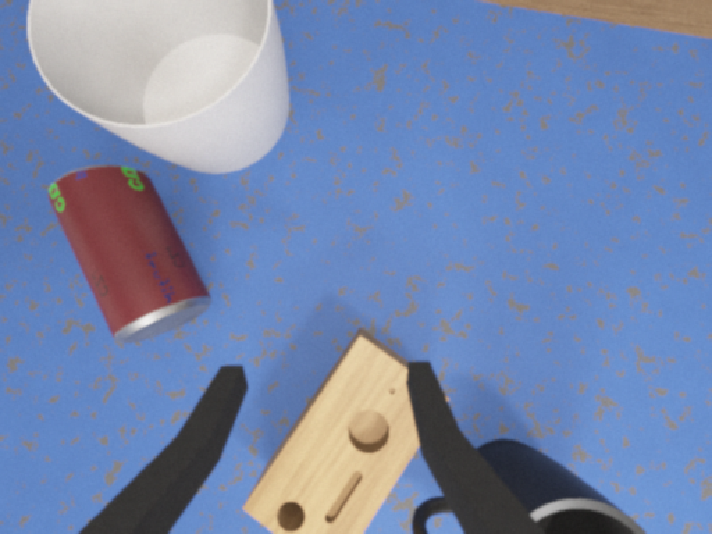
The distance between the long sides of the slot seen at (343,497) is 0.7 cm.
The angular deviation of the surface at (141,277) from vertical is 64°.
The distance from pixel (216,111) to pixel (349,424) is 22.7 cm.
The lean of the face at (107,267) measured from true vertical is 90°.
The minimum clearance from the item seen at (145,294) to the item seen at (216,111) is 1.7 cm.
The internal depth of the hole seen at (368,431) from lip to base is 1.3 cm.
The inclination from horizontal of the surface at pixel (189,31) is 78°.
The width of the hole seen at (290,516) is 1.9 cm.
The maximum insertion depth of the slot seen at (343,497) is 0.6 cm.
